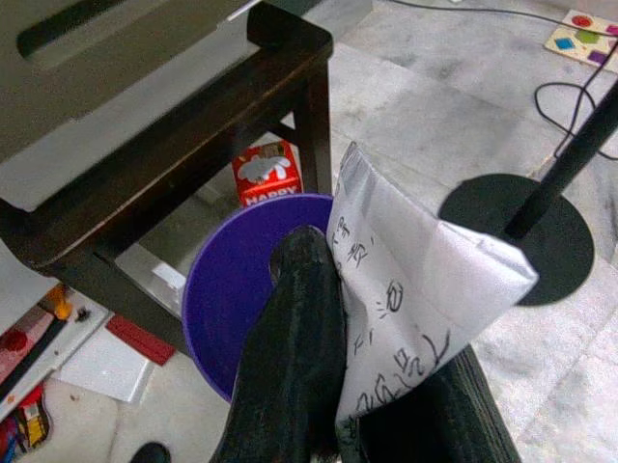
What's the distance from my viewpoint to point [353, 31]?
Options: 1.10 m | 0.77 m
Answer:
1.10 m
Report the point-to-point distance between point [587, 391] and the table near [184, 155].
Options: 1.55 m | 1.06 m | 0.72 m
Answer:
0.72 m
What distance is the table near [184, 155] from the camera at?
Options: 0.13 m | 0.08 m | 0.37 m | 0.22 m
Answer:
0.37 m
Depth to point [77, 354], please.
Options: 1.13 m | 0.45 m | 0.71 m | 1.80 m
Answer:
0.71 m
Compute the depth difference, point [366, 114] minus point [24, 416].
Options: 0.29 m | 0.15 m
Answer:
0.29 m
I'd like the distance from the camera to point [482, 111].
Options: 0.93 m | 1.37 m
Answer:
0.93 m
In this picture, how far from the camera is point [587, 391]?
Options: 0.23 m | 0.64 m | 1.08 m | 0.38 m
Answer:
0.64 m
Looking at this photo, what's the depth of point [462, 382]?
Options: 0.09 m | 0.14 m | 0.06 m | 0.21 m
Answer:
0.06 m
